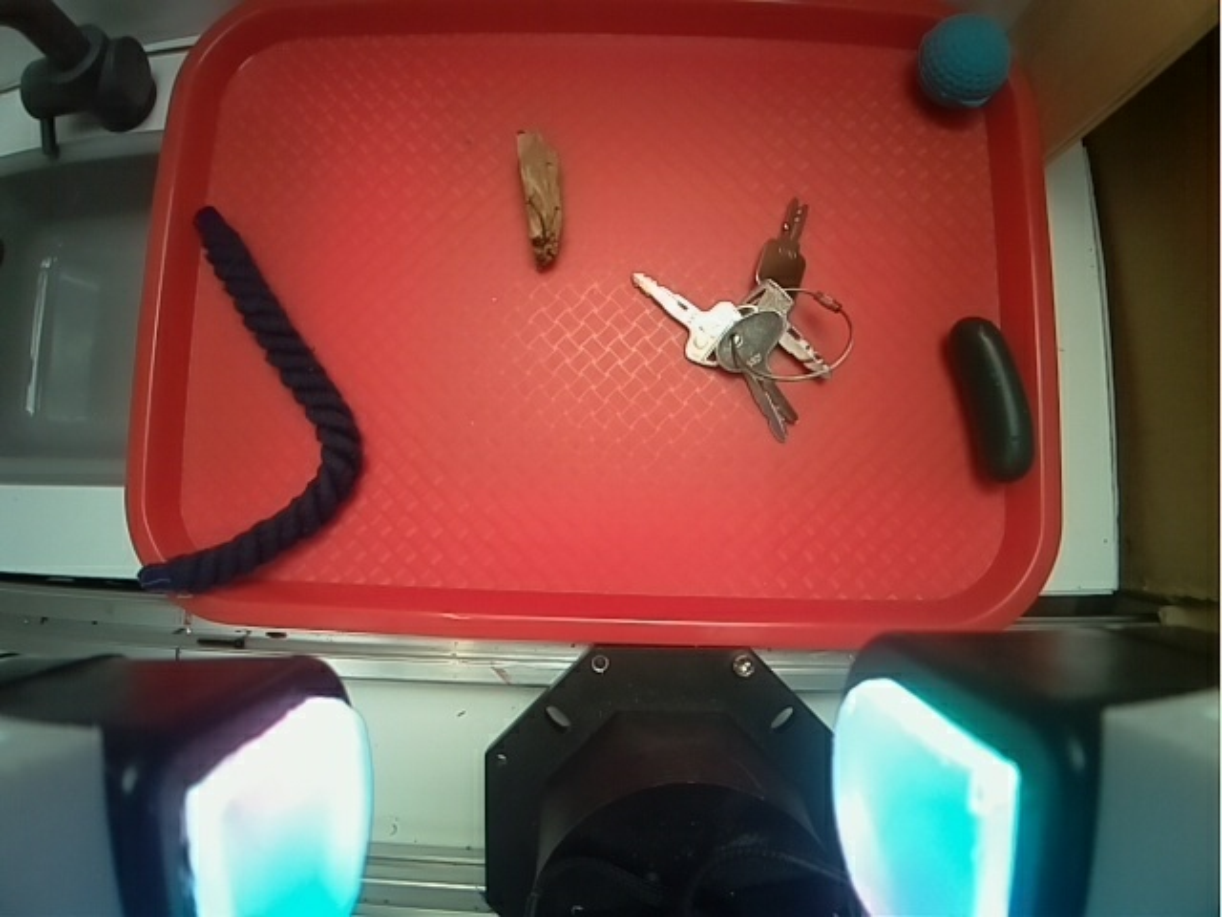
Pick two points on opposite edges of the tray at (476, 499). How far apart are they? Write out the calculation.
True size ≈ 40.8 cm
Opposite edges: (142, 324), (1053, 324)
Size in pixels = 1053 − 142 = 911 px
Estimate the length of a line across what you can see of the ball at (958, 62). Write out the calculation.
True size ≈ 4.1 cm
Opposite edges: (917, 62), (1011, 62)
Size in pixels = 1011 − 917 = 94 px
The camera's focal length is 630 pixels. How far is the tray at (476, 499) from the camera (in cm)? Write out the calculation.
Distance from the camera = focal length × true size ÷ size in pixels = 630 × 40.8 ÷ 911 = 28.2 cm
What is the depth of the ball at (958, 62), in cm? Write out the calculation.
Distance from the camera = focal length × true size ÷ size in pixels = 630 × 4.1 ÷ 94 = 27.5 cm
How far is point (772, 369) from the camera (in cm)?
27.7
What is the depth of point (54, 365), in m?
0.30
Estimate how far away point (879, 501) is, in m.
0.27
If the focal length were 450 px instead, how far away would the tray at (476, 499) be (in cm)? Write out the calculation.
Distance from the camera = focal length × true size ÷ size in pixels = 450 × 40.8 ÷ 911 = 20.2 cm
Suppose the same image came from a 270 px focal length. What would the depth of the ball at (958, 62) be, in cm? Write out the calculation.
Distance from the camera = focal length × true size ÷ size in pixels = 270 × 4.1 ÷ 94 = 11.8 cm
